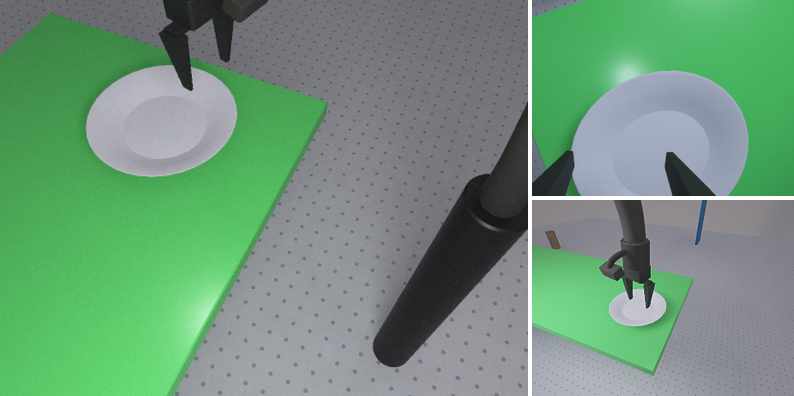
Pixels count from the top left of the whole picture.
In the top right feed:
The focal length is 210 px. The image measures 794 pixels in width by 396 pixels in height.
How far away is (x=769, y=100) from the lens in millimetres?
265

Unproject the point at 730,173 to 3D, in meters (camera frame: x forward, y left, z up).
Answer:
(0.253, -0.094, -0.097)

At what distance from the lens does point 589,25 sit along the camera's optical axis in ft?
0.653

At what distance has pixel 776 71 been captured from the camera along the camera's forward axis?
258 millimetres

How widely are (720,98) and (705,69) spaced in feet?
0.122

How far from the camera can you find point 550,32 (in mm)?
191

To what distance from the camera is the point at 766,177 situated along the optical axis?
297 mm

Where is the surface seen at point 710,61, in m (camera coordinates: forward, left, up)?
(0.235, -0.056, 0.042)

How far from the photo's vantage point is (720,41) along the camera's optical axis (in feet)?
0.763

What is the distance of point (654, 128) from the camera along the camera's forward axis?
0.765 ft

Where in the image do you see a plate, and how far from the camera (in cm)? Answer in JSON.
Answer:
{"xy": [641, 140], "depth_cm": 23.3}

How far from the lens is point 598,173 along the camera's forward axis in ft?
0.733
